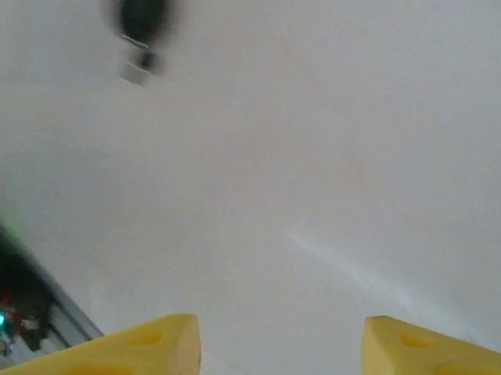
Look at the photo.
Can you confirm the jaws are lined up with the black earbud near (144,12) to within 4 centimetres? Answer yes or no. no
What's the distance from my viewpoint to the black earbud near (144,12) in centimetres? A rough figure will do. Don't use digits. twenty-nine centimetres
